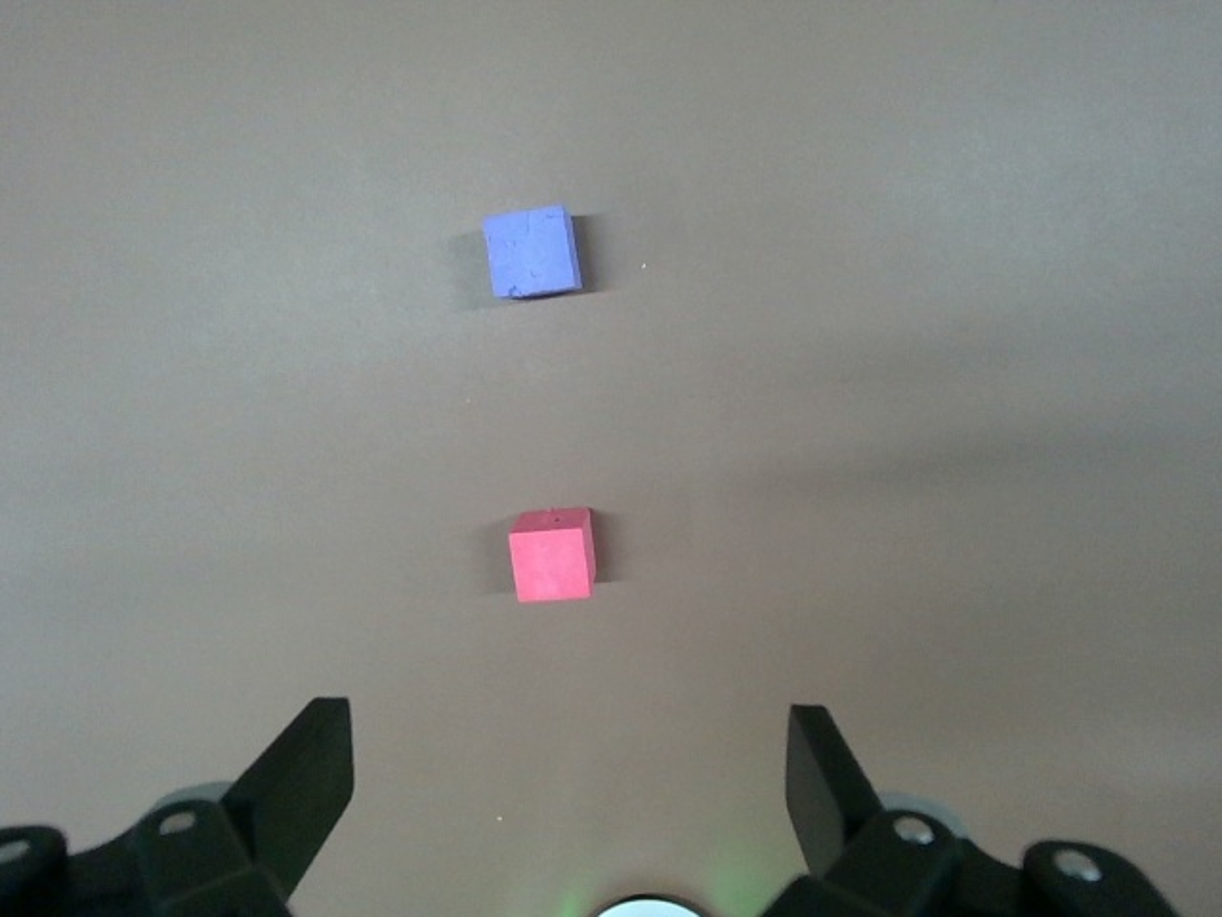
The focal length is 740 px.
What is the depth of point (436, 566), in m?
0.66
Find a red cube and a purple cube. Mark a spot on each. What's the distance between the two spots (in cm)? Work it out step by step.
Red cube: at (550, 558), depth: about 59.2 cm
Purple cube: at (531, 251), depth: about 54.3 cm
Offset in the image plane: about 23.2 cm
Depth offset = 59.2 - 54.3 = 4.9 cm
Straight-line distance = sqrt(offset in the image plane^2 + depth offset^2) = sqrt(23.2^2 + 4.9^2) = 23.7 cm
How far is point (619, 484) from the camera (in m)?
0.64
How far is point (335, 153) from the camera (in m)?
0.59
